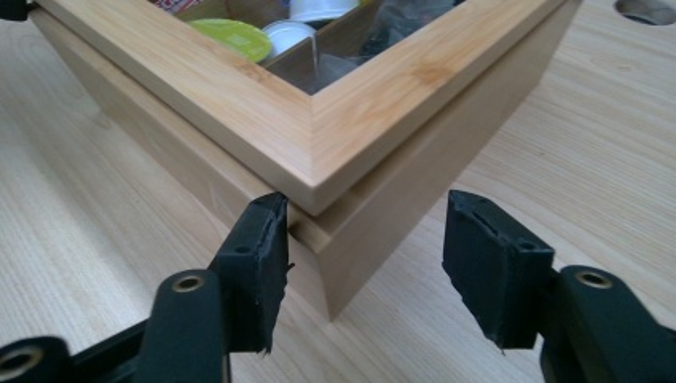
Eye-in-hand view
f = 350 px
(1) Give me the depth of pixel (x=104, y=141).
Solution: 233 mm
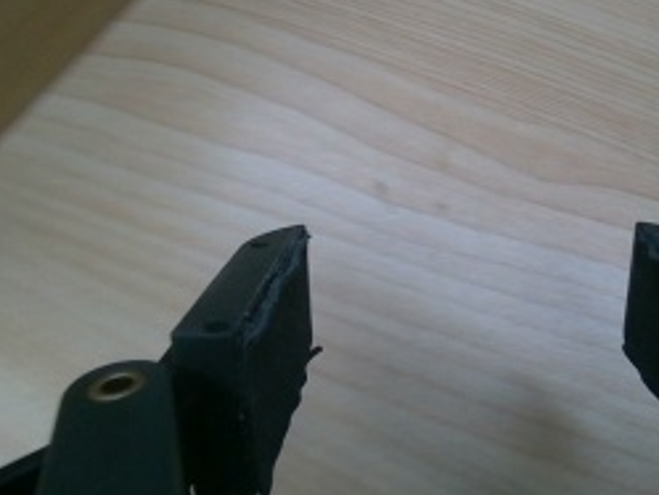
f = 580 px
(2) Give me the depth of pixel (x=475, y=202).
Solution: 141 mm
